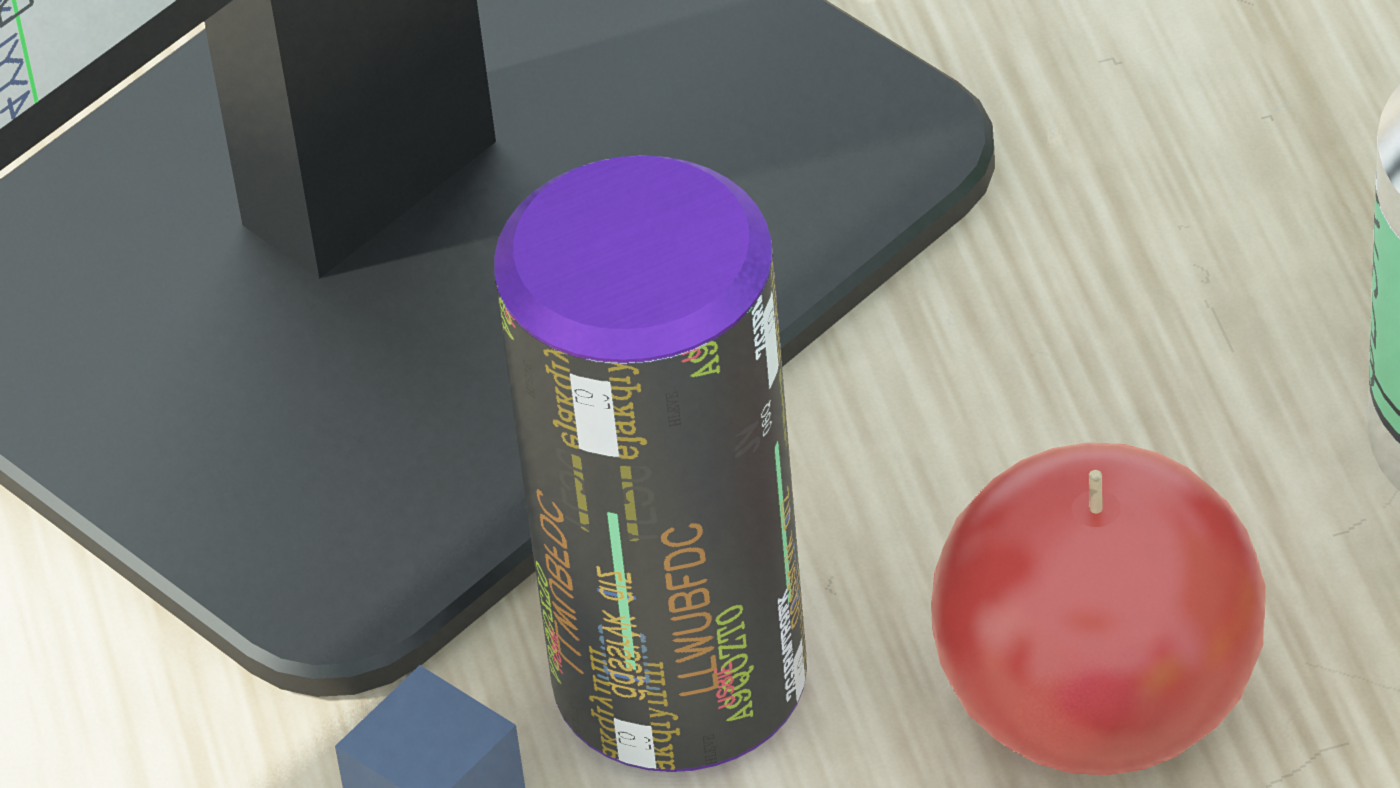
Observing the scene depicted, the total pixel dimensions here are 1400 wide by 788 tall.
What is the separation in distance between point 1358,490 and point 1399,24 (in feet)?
0.461

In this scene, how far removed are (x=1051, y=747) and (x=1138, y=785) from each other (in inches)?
1.31

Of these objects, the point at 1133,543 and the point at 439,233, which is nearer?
the point at 1133,543

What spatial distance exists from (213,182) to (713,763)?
20.1 cm

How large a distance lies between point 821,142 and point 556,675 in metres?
0.166

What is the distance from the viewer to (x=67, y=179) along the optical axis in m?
1.242

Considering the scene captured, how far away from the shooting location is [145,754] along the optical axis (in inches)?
45.02

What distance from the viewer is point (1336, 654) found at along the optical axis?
3.740 feet

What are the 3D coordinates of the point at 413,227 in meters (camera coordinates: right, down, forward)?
(-0.064, -0.037, 1.225)

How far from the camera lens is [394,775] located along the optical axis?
3.617 feet

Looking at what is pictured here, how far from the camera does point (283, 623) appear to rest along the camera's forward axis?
1.151m

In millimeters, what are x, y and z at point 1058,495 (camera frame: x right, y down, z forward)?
(71, 20, 1093)

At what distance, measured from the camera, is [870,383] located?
119.8cm

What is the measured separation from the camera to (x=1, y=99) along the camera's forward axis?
1.087 metres

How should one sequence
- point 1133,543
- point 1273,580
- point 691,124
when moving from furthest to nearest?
1. point 691,124
2. point 1273,580
3. point 1133,543

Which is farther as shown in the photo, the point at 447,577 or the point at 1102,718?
the point at 447,577

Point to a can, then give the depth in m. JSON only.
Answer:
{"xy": [655, 459], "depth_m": 1.053}

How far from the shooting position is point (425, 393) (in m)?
1.192
